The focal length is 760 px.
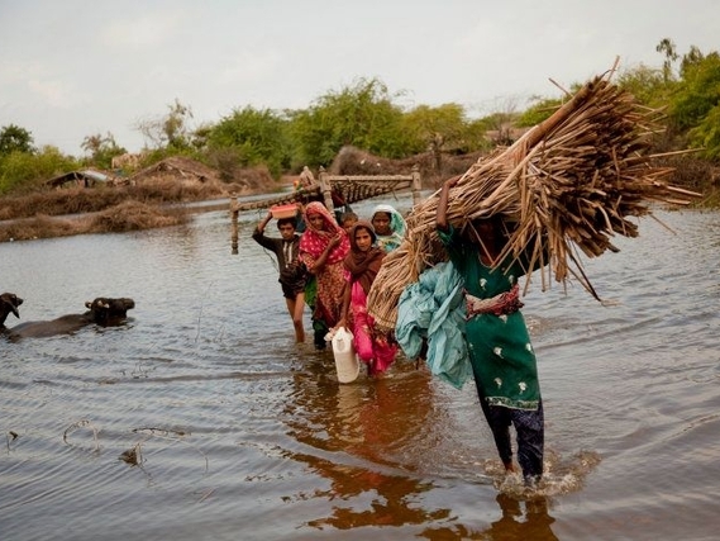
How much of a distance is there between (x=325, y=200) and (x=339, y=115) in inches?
1391

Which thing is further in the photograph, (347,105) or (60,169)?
(60,169)

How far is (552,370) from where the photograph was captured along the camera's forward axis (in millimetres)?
6097

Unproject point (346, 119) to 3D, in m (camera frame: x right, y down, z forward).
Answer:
(-0.82, -8.85, 44.77)

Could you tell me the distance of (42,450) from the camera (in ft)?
19.1

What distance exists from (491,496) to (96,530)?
2.15 metres

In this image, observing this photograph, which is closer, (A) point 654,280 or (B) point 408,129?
(A) point 654,280

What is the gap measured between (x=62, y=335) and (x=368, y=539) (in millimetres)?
8674

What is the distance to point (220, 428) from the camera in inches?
228

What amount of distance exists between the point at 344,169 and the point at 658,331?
2671cm

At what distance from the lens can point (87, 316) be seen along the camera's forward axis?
11.7 m

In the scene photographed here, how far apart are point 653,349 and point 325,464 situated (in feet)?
9.93

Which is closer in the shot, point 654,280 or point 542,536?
point 542,536

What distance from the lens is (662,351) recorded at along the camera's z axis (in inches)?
239

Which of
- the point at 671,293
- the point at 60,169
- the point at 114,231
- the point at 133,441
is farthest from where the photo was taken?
the point at 60,169

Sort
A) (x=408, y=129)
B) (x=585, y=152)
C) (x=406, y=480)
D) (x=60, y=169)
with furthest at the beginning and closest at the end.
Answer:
(x=60, y=169), (x=408, y=129), (x=406, y=480), (x=585, y=152)

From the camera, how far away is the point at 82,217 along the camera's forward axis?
123 ft

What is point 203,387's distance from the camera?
7.25 m

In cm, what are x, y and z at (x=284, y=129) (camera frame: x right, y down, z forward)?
(-633, -1173, 6364)

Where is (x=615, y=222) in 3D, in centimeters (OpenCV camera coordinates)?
(117, -22, 347)

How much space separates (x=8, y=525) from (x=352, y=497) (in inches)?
79.4

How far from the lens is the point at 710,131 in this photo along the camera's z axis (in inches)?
627

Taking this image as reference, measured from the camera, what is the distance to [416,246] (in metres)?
4.43
